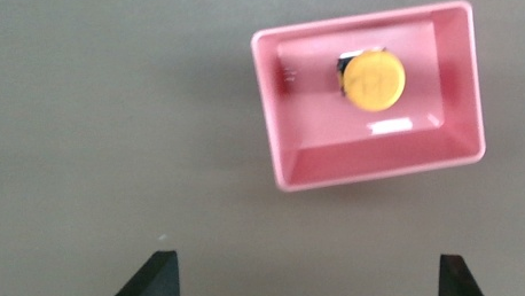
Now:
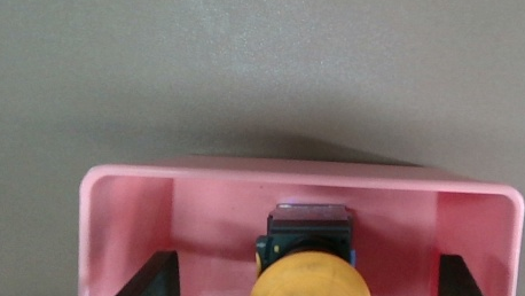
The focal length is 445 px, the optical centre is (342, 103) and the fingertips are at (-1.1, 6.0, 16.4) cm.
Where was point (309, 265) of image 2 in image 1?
[368, 55]
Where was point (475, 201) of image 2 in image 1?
[449, 24]
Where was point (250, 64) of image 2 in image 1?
out of view
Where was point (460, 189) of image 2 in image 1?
[435, 8]
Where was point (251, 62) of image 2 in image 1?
out of view
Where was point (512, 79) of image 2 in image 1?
out of view
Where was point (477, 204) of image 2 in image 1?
[450, 26]
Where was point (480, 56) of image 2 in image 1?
out of view
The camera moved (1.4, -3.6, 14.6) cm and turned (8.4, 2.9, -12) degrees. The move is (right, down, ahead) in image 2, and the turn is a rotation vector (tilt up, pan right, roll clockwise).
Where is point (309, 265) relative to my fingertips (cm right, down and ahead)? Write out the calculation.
Match in image 1: (368, 55)
Lens distortion: small
With the camera's turn undone = (368, 55) rotated by (-8.4, -2.9, 12) degrees = (348, 124)
Disparity in y = 124 - 265 = -141 px
Pixels from centre = 124 - 103 = 21 px
Depth = (focal length * move down - pixels from centre * move ahead) / disparity = (445 * (-3.6) - 21 * 14.6) / (-141) = (-1602 - 306.6) / (-141) = -1908.6 / (-141) = 13.5 cm
Right of the camera = (x - centre x) * depth / focal length = (309 - 342) * 13.5 / 445 = -1.0 cm
Down from the camera = (y - centre y) * depth / focal length = (265 - 103) * 13.5 / 445 = 4.9 cm
From the fingertips = (right, down, depth) - fingertips = (-1.0, 4.9, 13.5) - (-1.1, 6.0, 16.4) = (0.1, -1.1, -2.9) cm
Would closing now pinch that exact spot? maybe
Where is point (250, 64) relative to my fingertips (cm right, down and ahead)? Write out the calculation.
Match in image 1: out of view, so can't triangulate
Depth ~ 20.9 cm
Right of the camera = (x - centre x) * depth / focal length = (250 - 342) * 20.9 / 445 = -4.3 cm
Down from the camera = (y - centre y) * depth / focal length = (64 - 103) * 20.9 / 445 = -1.8 cm
From the fingertips = (right, down, depth) - fingertips = (-4.3, -1.8, 20.9) - (-1.1, 6.0, 16.4) = (-3.2, -7.8, 4.5) cm
Would closing now pinch that exact spot? no
